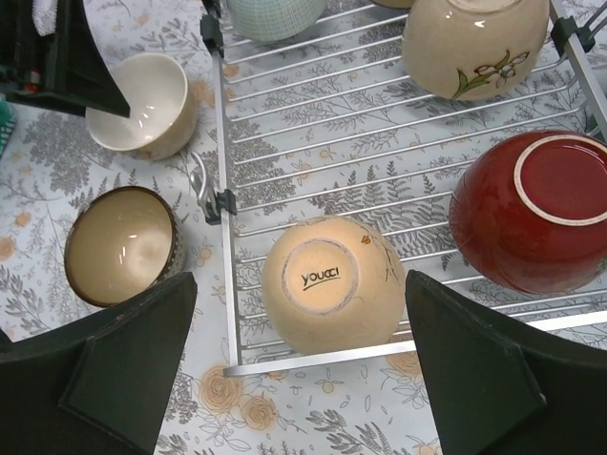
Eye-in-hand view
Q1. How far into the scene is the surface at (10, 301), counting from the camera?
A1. ~40.9 centimeters

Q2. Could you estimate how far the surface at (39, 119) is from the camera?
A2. ~48.6 centimeters

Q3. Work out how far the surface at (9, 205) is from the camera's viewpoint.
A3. ~45.3 centimeters

